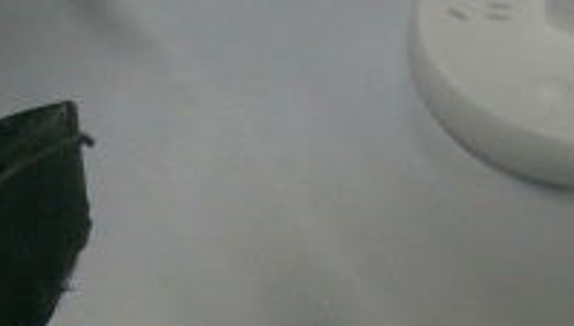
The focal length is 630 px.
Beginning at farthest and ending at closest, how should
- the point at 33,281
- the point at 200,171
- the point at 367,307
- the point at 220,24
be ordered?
the point at 220,24 → the point at 200,171 → the point at 367,307 → the point at 33,281

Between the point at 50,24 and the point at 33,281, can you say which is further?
the point at 50,24

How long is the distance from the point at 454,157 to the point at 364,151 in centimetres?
3.2

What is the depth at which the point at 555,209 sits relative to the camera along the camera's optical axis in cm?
20.2

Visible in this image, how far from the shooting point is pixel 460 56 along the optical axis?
8.19 inches

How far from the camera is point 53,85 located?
0.269m

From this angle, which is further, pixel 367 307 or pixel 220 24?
pixel 220 24

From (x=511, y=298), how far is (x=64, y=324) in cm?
13.8

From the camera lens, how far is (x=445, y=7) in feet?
0.730

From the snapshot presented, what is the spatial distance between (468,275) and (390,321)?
2.8 cm

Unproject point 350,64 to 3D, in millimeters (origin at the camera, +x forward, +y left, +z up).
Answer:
(252, -26, 40)

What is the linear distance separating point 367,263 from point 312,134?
56 millimetres

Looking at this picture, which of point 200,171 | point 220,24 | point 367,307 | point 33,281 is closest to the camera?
point 33,281

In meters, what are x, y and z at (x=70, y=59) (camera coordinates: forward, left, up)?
(0.276, 0.094, 0.046)

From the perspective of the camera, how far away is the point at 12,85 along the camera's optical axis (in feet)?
0.892

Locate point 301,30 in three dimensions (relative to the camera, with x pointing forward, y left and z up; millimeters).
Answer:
(267, -7, 57)

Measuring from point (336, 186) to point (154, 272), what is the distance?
0.067 m

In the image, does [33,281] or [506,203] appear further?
[506,203]

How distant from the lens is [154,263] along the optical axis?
213 mm

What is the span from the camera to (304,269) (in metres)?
0.204

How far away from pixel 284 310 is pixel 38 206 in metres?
0.130

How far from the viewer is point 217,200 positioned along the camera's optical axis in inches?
8.80

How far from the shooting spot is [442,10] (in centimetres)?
22.2
